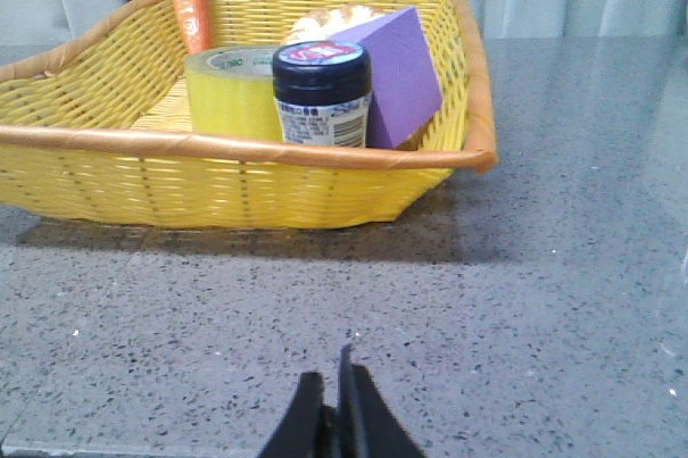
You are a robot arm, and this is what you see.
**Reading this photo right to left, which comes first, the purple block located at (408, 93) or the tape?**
the purple block

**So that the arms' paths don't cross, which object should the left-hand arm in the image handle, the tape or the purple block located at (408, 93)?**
the tape

